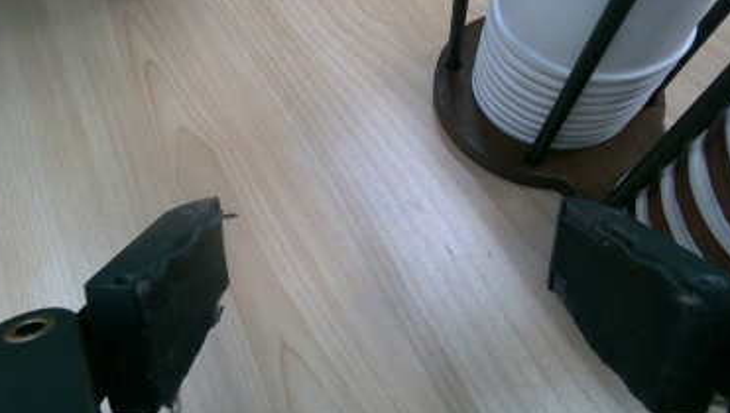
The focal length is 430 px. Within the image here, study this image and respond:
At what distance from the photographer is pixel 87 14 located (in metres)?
0.265

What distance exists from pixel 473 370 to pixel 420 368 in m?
0.020

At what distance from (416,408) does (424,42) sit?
0.186 m

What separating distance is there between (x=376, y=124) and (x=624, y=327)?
16.0cm

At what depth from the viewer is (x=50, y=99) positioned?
0.773 feet

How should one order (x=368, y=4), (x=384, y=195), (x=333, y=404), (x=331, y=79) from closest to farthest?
(x=333, y=404) < (x=384, y=195) < (x=331, y=79) < (x=368, y=4)

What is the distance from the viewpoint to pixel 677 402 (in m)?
0.067

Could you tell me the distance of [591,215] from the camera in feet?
0.276

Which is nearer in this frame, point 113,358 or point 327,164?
point 113,358

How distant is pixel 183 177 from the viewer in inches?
8.22

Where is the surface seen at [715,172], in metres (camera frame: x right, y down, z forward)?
(0.089, -0.009, 0.110)

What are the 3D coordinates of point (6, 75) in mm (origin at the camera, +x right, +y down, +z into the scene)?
(-214, -78, 245)

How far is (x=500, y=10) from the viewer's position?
166 mm

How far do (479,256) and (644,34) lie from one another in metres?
0.098

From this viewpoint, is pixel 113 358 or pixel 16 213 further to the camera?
pixel 16 213

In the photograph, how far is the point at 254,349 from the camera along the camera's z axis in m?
0.172

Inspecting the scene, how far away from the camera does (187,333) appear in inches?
3.14

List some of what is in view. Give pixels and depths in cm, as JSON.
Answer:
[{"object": "dark holder", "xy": [569, 166], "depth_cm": 18.8}]
